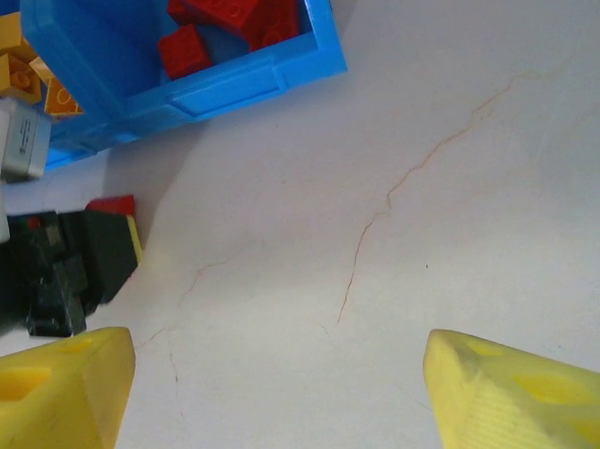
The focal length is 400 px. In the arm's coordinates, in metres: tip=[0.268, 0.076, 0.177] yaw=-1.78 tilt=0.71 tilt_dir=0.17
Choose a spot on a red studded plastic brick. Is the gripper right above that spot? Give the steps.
Red studded plastic brick: pixel (185, 57)
Going straight down, the gripper lands at: (357, 305)
Gap right in the picture ≈ -0.113 m
Gap up in the picture ≈ 0.171 m
Picture right, in the arm's axes = (cos(yaw), sin(yaw)) = (cos(-1.78), sin(-1.78)) = (-0.208, -0.978)
Picture up, in the arm's axes = (-sin(yaw), cos(yaw)) = (0.978, -0.208)
Move = gap right × picture right + gap up × picture up = -0.113 × (-0.208, -0.978) + 0.171 × (0.978, -0.208) = (0.191, 0.075) m
Target = tip + move = (0.268, 0.076) + (0.191, 0.075) = (0.459, 0.151) m
Distance to move = √(0.191² + 0.075²) = 0.205 m
Lined up (within 0.02 m)? 0.205 ≥ 0.02, so no
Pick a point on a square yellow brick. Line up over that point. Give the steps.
Square yellow brick: pixel (5, 31)
Going straight down, the gripper lands at: (357, 305)
Gap right in the picture ≈ -0.284 m
Gap up in the picture ≈ 0.220 m
Picture right, in the arm's axes = (cos(yaw), sin(yaw)) = (cos(-1.78), sin(-1.78)) = (-0.208, -0.978)
Picture up, in the arm's axes = (-sin(yaw), cos(yaw)) = (0.978, -0.208)
Move = gap right × picture right + gap up × picture up = -0.284 × (-0.208, -0.978) + 0.220 × (0.978, -0.208) = (0.274, 0.232) m
Target = tip + move = (0.268, 0.076) + (0.274, 0.232) = (0.542, 0.308) m
Distance to move = √(0.274² + 0.232²) = 0.359 m
Lined up before moving (within 0.02 m)? 0.359 ≥ 0.02, so no
